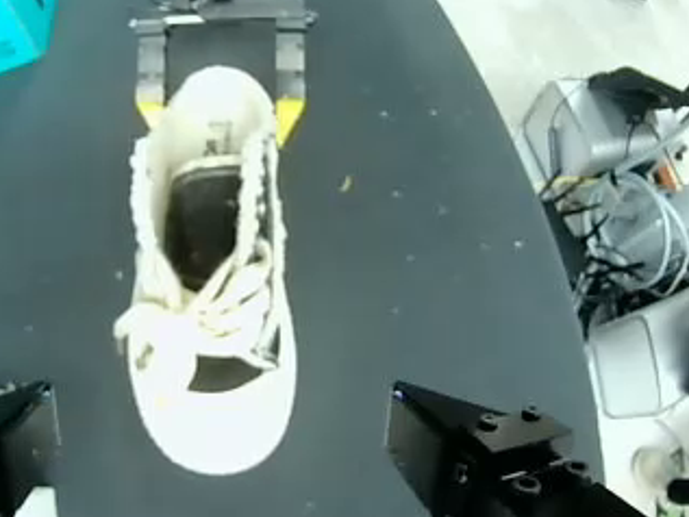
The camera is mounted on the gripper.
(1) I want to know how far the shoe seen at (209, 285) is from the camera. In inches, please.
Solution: 8.3
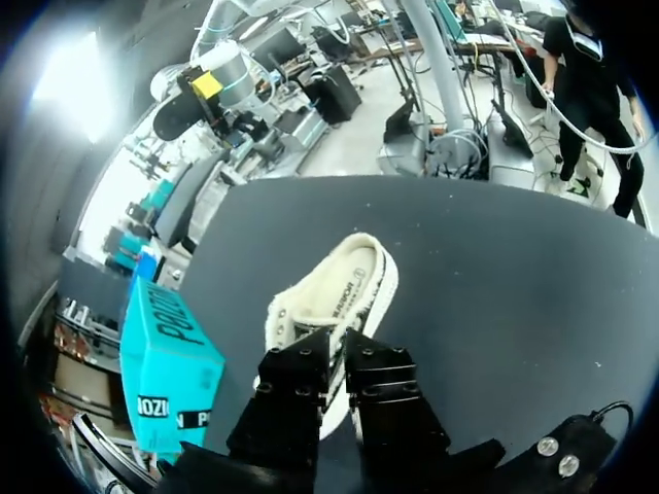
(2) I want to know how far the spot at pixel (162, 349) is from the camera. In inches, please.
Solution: 9.1
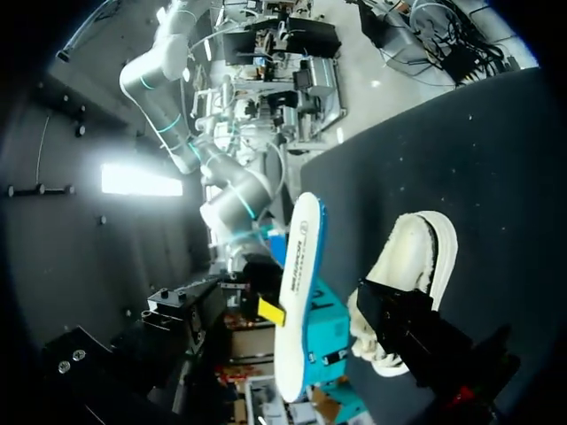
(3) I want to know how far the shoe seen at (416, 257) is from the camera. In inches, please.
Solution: 7.5
